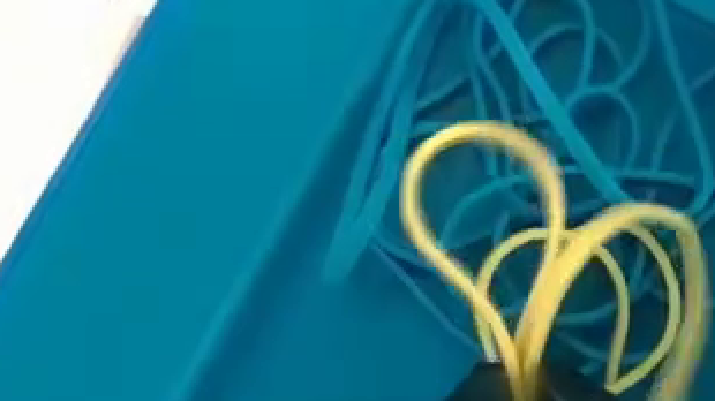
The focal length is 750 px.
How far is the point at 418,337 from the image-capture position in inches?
6.13

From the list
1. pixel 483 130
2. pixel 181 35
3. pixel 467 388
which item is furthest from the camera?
pixel 181 35

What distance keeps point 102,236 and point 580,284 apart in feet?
0.341

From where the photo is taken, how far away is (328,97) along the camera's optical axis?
168 mm

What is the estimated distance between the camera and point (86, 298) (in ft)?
0.559

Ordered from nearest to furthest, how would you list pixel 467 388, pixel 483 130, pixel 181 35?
pixel 467 388, pixel 483 130, pixel 181 35

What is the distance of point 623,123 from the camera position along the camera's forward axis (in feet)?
0.506

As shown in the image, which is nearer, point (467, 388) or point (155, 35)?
point (467, 388)

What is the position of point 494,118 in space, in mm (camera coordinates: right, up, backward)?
(30, 17, -159)

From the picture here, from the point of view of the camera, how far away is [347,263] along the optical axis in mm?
160

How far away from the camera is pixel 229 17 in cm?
17.7

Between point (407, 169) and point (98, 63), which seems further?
point (98, 63)

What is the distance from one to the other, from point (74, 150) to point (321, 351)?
0.074 meters

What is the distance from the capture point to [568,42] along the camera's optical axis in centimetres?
16.1

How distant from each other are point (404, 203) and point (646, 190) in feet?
0.165

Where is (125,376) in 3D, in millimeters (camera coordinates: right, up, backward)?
(-49, -38, -164)

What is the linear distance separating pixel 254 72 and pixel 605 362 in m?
0.098

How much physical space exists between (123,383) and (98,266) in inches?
1.04

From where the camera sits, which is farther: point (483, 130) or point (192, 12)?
point (192, 12)

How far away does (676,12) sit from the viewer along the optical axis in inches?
6.21

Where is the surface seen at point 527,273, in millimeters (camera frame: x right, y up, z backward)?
(34, -15, -147)

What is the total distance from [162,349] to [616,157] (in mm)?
105

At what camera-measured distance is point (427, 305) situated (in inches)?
6.05
